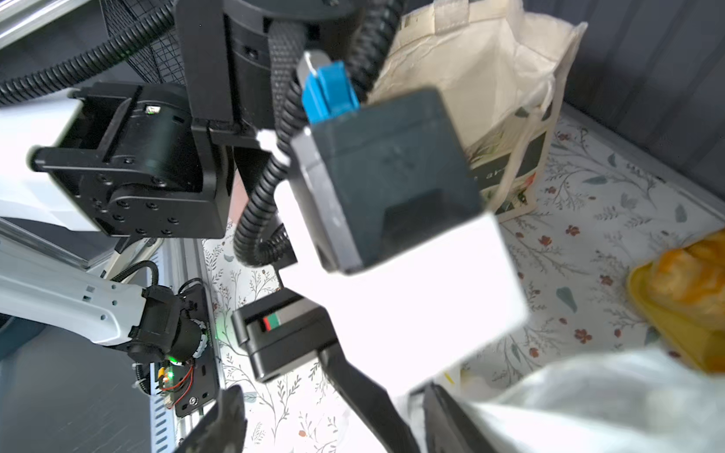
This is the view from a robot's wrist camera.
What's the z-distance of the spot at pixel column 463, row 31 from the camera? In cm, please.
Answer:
38.0
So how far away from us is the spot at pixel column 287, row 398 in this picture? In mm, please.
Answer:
403
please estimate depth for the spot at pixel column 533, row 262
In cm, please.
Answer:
43.9
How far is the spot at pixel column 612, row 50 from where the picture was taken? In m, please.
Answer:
0.491
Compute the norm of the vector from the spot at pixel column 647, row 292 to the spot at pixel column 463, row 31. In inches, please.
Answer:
14.4
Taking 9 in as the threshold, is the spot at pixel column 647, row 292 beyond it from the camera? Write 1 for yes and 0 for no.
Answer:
1
